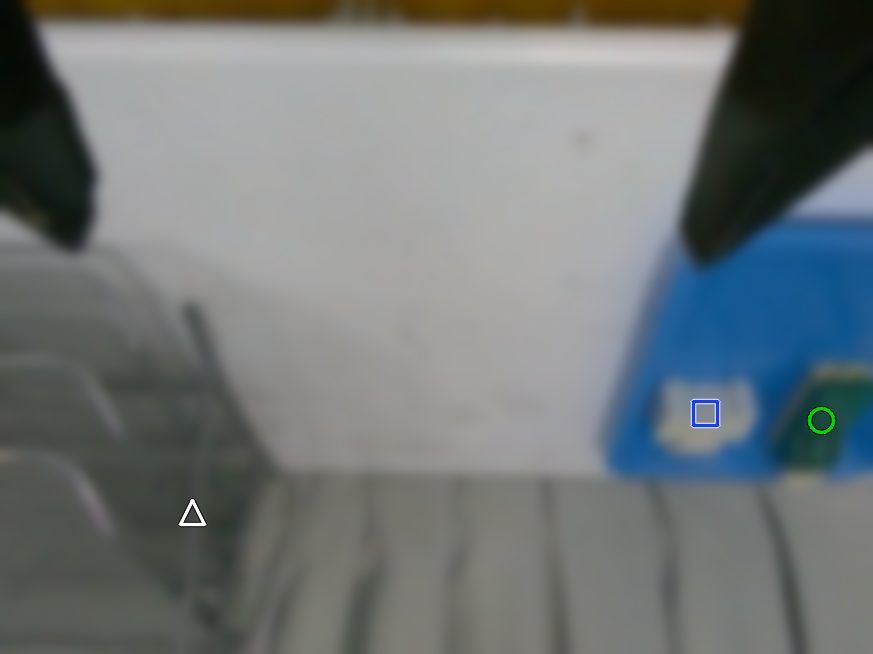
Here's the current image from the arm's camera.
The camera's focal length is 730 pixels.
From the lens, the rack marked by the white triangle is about 21 inches away.
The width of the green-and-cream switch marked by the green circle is 2 inches.
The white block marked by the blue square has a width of 3 inches.
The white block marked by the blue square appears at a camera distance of 23 inches.
